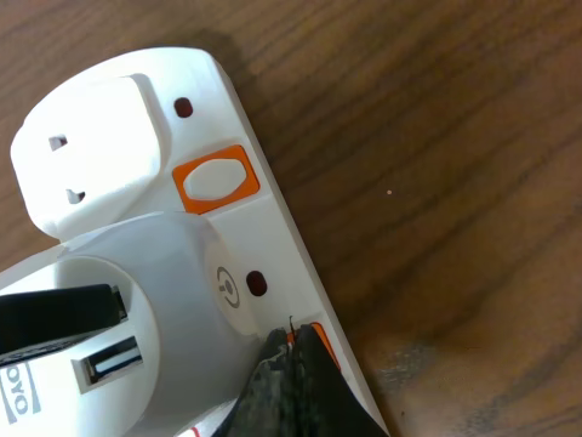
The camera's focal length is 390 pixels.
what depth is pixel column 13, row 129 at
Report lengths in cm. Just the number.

15.4

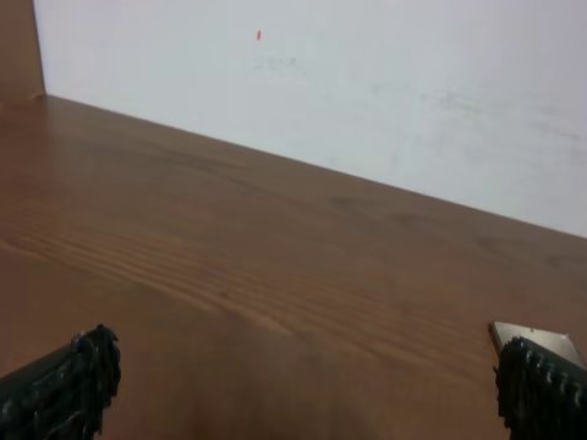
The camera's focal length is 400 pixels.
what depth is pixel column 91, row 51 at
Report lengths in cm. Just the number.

62.1

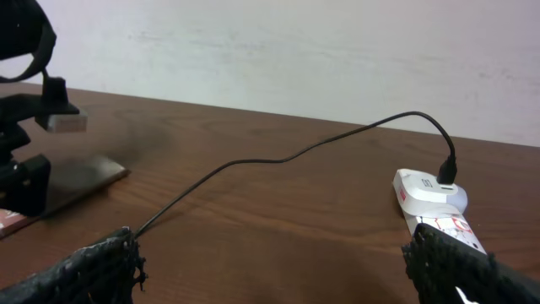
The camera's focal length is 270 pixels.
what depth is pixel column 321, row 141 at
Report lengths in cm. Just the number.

51.0

